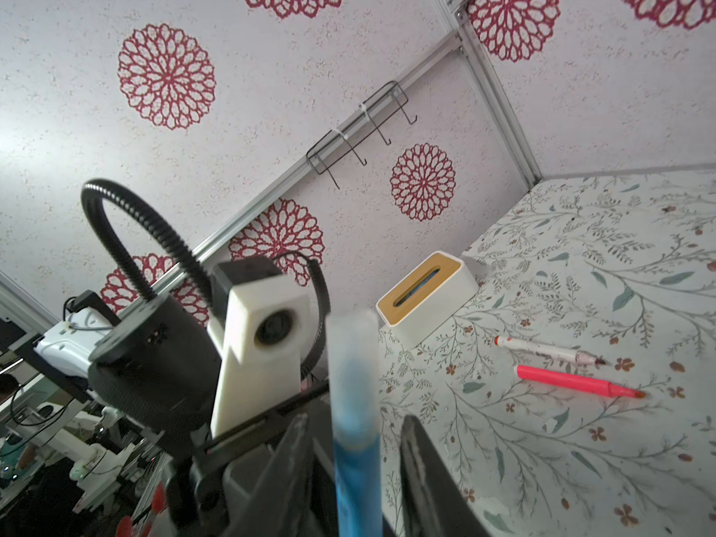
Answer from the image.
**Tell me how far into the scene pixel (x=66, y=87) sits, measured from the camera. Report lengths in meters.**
Maybe 0.526 m.

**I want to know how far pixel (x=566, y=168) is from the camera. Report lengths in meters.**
Depth: 0.683 m.

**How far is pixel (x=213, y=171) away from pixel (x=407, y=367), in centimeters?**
They're about 52.6 cm apart.

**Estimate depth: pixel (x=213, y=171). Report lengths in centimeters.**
About 61.1 cm from the camera.

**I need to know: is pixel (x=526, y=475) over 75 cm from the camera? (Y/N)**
N

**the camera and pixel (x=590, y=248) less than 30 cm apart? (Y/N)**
N

